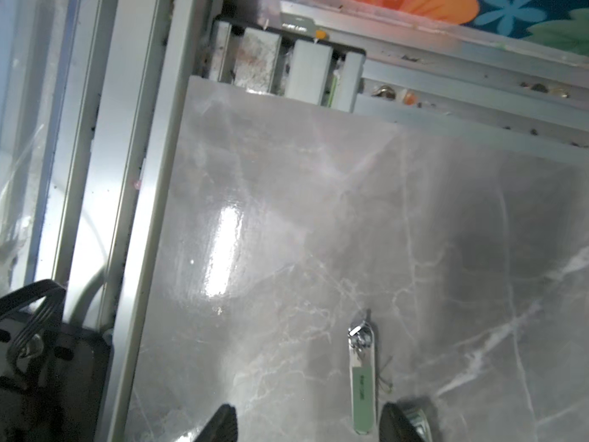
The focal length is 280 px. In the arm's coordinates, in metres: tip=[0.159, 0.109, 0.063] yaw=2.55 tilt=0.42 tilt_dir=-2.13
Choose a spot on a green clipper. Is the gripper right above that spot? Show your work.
Green clipper: pixel (362, 389)
Going straight down, the gripper lands at: (315, 351)
Offset right in the picture: about 0.025 m
Offset up in the picture: about -0.019 m
Picture right, in the arm's axes = (cos(yaw), sin(yaw)) = (cos(2.55), sin(2.55)) = (-0.830, 0.558)
Picture up, in the arm's axes = (-sin(yaw), cos(yaw)) = (-0.558, -0.830)
Move = offset right * picture right + offset up * picture up = 0.025 * (-0.830, 0.558) + (-0.019) * (-0.558, -0.830) = (-0.010, 0.030) m
Goal = tip + move = (0.159, 0.109) + (-0.010, 0.030) = (0.149, 0.139) m
Length of the move = sqrt((-0.010)^2 + 0.030^2) = 0.032 m
Lined up (within 0.02 m)? 0.032 >= 0.02, so no
